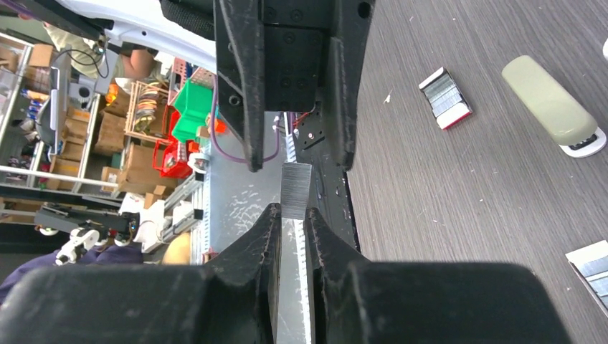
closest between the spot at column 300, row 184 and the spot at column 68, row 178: The spot at column 300, row 184.
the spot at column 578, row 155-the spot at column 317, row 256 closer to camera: The spot at column 317, row 256.
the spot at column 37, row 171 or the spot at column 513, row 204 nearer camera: The spot at column 513, row 204.
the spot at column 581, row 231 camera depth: 10.5 in.
